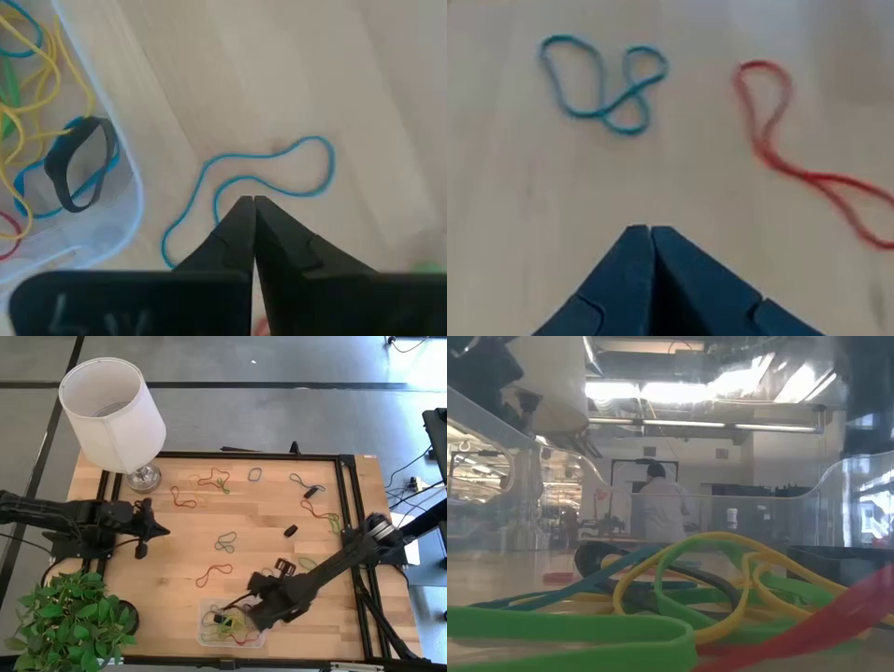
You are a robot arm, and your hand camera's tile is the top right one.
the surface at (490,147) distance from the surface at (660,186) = 3.6 inches
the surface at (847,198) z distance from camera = 11.5 inches
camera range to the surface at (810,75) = 13.5 inches
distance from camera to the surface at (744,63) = 13.5 inches
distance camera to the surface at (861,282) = 10.4 inches
